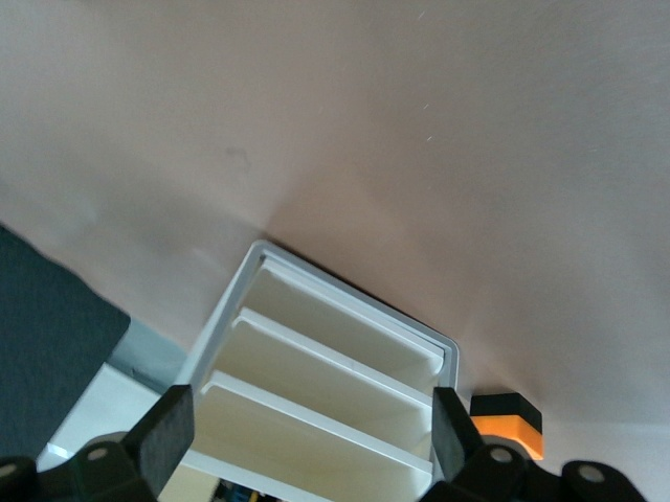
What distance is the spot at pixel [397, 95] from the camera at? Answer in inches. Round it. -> 11in.
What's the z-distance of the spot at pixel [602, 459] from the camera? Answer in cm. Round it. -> 65cm.
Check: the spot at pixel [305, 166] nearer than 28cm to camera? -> No.
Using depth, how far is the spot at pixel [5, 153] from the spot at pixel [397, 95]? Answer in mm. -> 477mm.
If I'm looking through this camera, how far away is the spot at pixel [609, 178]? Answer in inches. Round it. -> 11in.
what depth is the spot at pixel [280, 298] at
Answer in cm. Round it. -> 48cm.
